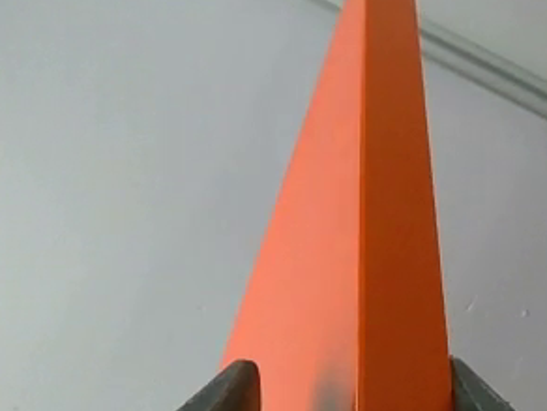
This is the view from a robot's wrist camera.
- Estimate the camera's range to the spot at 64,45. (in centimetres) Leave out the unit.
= 87.6
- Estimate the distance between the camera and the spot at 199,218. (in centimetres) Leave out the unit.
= 83.0
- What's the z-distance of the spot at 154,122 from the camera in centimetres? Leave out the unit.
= 85.0
